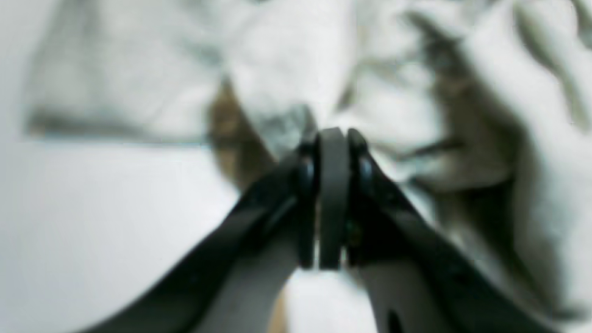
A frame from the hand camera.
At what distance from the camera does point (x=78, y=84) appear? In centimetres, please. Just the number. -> 16.7
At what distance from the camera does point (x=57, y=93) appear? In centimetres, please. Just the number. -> 16.4
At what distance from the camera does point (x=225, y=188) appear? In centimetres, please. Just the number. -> 16.4
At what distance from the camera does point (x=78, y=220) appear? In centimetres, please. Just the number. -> 14.9
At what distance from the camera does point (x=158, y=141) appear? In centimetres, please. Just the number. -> 16.6
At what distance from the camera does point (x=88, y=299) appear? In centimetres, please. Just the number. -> 14.0
